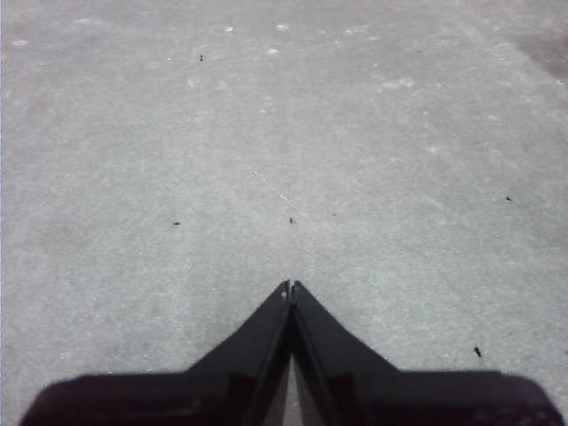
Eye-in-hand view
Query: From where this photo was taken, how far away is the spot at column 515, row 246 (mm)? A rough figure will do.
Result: 241 mm.
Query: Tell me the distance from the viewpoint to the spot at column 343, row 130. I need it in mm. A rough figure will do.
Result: 330 mm.
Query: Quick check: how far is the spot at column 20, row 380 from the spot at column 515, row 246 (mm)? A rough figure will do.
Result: 269 mm.
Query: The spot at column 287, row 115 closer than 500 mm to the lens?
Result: Yep.
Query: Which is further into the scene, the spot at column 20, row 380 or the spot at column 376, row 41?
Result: The spot at column 376, row 41.
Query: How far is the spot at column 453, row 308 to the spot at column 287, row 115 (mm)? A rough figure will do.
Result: 210 mm.
